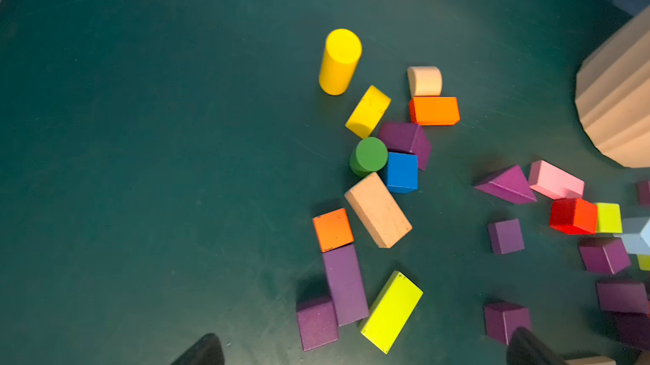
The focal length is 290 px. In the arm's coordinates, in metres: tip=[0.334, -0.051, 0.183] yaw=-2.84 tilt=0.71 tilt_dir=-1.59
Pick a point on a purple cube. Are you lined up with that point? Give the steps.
Purple cube: at (316, 322)
Where the gripper would land if it went straight down: (312, 275)
Error right in the picture ≈ 0.001 m
Error up in the picture ≈ -0.030 m
Picture right, in the arm's axes = (cos(yaw), sin(yaw)) = (cos(-2.84), sin(-2.84)) = (-0.955, -0.297)
Picture up, in the arm's axes = (-sin(yaw), cos(yaw)) = (0.297, -0.955)
Move = error right × picture right + error up × picture up = 0.001 × (-0.955, -0.297) + (-0.030) × (0.297, -0.955) = (-0.010, 0.028) m
New position = tip + move = (0.334, -0.051) + (-0.010, 0.028) = (0.324, -0.023) m
Distance to move = √((-0.010)² + 0.028²) = 0.030 m
Lined up (within 0.02 m)? 0.030 ≥ 0.02, so no
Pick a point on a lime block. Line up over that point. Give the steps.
Lime block: at (390, 312)
Where the gripper would land if it went straight down: (312, 275)
Error right in the picture ≈ 0.067 m
Error up in the picture ≈ -0.029 m
Picture right, in the arm's axes = (cos(yaw), sin(yaw)) = (cos(-2.84), sin(-2.84)) = (-0.955, -0.297)
Picture up, in the arm's axes = (-sin(yaw), cos(yaw)) = (0.297, -0.955)
Move = error right × picture right + error up × picture up = 0.067 × (-0.955, -0.297) + (-0.029) × (0.297, -0.955) = (-0.073, 0.008) m
New position = tip + move = (0.334, -0.051) + (-0.073, 0.008) = (0.261, -0.043) m
Distance to move = √((-0.073)² + 0.008²) = 0.073 m
Lined up before moving (within 0.02 m)? 0.073 ≥ 0.02, so no
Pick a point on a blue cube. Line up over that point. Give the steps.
Blue cube: at (402, 172)
Where the gripper would land if it went straight down: (312, 275)
Error right in the picture ≈ 0.075 m
Error up in the picture ≈ 0.086 m
Picture right, in the arm's axes = (cos(yaw), sin(yaw)) = (cos(-2.84), sin(-2.84)) = (-0.955, -0.297)
Picture up, in the arm's axes = (-sin(yaw), cos(yaw)) = (0.297, -0.955)
Move = error right × picture right + error up × picture up = 0.075 × (-0.955, -0.297) + 0.086 × (0.297, -0.955) = (-0.046, -0.104) m
New position = tip + move = (0.334, -0.051) + (-0.046, -0.104) = (0.288, -0.155) m
Distance to move = √((-0.046)² + (-0.104)²) = 0.114 m
Lined up before moving (within 0.02 m)? 0.114 ≥ 0.02, so no
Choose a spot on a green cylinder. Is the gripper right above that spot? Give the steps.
Green cylinder: at (368, 155)
Where the gripper would land if it went straight down: (312, 275)
Error right in the picture ≈ 0.042 m
Error up in the picture ≈ 0.098 m
Picture right, in the arm's axes = (cos(yaw), sin(yaw)) = (cos(-2.84), sin(-2.84)) = (-0.955, -0.297)
Picture up, in the arm's axes = (-sin(yaw), cos(yaw)) = (0.297, -0.955)
Move = error right × picture right + error up × picture up = 0.042 × (-0.955, -0.297) + 0.098 × (0.297, -0.955) = (-0.011, -0.106) m
New position = tip + move = (0.334, -0.051) + (-0.011, -0.106) = (0.323, -0.157) m
Distance to move = √((-0.011)² + (-0.106)²) = 0.107 m
Lined up (within 0.02 m)? 0.107 ≥ 0.02, so no
